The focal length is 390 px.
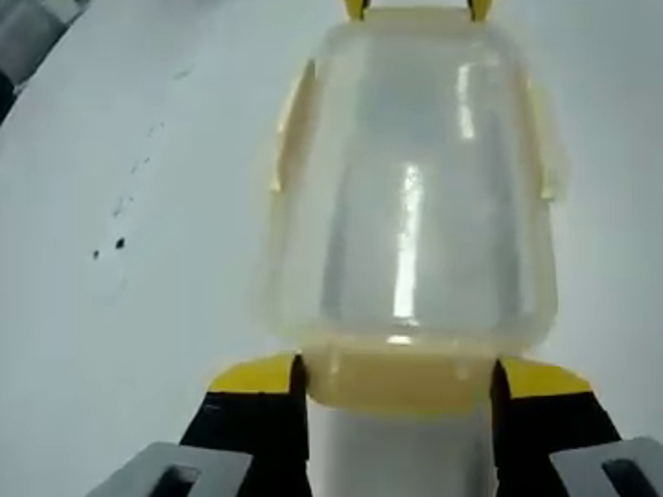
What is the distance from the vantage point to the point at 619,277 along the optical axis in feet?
0.596

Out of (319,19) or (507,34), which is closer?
(507,34)

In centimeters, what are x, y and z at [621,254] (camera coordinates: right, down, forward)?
(16.9, 1.2, 18.5)

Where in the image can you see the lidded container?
(409, 196)

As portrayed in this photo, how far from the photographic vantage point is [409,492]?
0.176 meters

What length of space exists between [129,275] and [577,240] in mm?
324

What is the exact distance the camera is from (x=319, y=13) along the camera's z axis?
36.6 centimetres

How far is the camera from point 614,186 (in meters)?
0.202

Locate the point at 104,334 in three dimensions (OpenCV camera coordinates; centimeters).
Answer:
(-18.6, 7.7, 27.5)

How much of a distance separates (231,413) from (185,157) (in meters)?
0.289

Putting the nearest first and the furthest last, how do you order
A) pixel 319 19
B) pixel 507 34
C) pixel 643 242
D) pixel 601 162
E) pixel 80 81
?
pixel 643 242 < pixel 601 162 < pixel 507 34 < pixel 319 19 < pixel 80 81

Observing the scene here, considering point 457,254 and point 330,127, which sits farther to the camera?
point 330,127

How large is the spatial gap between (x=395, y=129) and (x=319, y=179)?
0.057m

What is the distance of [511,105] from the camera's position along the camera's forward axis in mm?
222

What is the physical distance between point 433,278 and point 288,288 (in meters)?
0.081

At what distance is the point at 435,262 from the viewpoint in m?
0.197

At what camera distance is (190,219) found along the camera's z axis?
29.3cm

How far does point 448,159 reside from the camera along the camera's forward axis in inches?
8.57
